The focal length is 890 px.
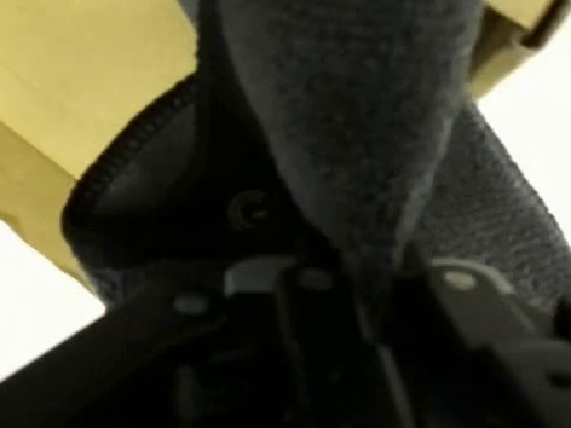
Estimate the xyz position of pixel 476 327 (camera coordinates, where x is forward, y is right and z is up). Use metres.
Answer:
(0.120, 0.024, -0.014)

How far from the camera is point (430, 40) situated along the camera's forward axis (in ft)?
0.416

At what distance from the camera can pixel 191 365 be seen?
11.6cm

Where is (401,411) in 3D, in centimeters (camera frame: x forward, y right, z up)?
(9.7, 1.2, -2.0)

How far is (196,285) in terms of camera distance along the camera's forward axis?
125 mm

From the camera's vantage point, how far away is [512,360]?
0.348 feet

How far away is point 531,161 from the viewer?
362mm

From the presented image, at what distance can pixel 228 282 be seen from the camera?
13.3cm

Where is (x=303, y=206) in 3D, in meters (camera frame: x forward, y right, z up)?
(0.140, 0.002, 0.001)

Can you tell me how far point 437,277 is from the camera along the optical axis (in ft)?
0.440

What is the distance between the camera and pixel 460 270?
137mm

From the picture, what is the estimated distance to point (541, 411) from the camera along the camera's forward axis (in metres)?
0.098
